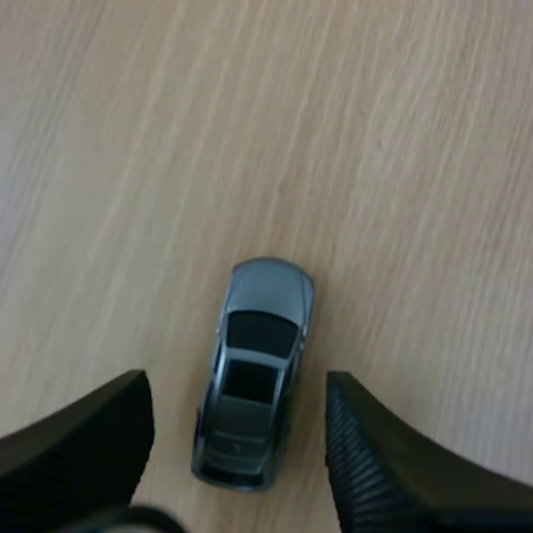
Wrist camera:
Not the length, the width: how wide is the car at (265,315)?
=> Approximately 25 mm.
The car at (265,315): how long?
=> 66 mm end to end.
Distance of the car at (265,315) from the lens?
=> The camera is 125 mm from the car at (265,315).
